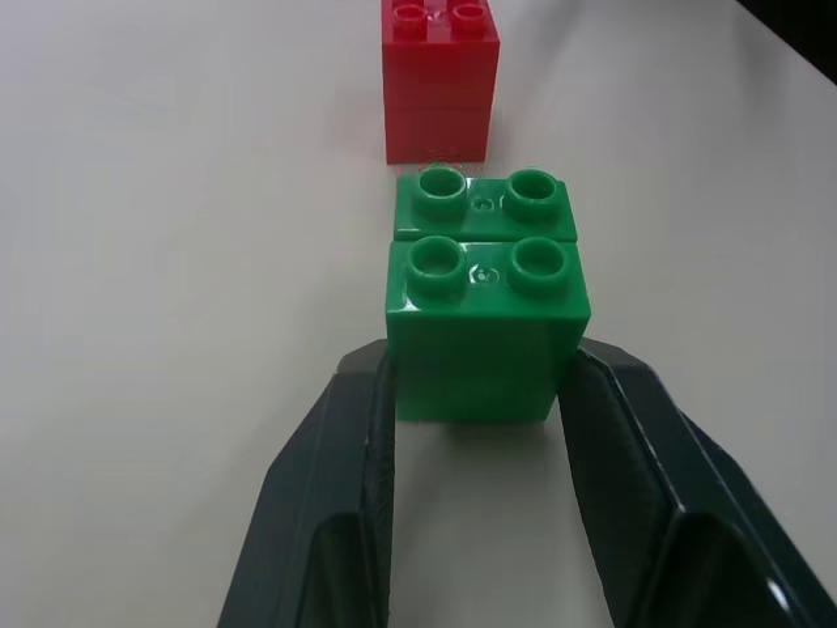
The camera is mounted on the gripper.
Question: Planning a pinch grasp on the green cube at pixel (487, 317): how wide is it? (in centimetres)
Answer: 3.1

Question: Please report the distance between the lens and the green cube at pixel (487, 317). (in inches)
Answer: 3.1

